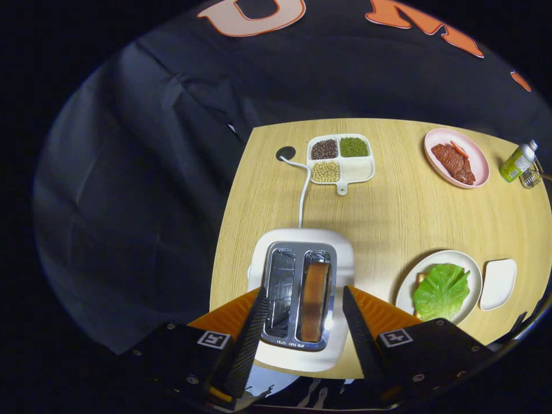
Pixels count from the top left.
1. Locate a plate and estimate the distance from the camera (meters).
(464, 260), 0.21 m
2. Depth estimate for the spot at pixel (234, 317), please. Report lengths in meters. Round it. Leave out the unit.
0.10
